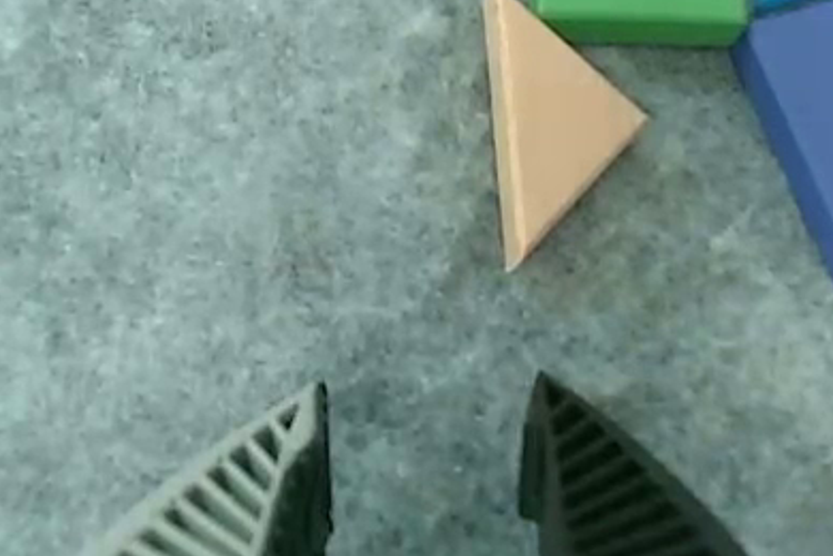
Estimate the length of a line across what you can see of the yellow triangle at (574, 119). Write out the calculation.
True span: about 2.4 cm
Edge pixels: (495, 126), (642, 114)
Span in pixels = sqrt((642 - 495)^2 + (126 - 114)^2) = 147 px
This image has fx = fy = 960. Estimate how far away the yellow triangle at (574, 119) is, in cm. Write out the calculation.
Distance from the camera = focal length * true span / span in pixels = 960 * 2.4 / 147 = 15.7 cm
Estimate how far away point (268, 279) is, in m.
0.15
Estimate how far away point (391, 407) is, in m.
0.15
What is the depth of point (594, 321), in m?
0.15
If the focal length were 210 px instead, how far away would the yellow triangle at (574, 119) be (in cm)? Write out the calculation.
Distance from the camera = focal length * true span / span in pixels = 210 * 2.4 / 147 = 3.4 cm
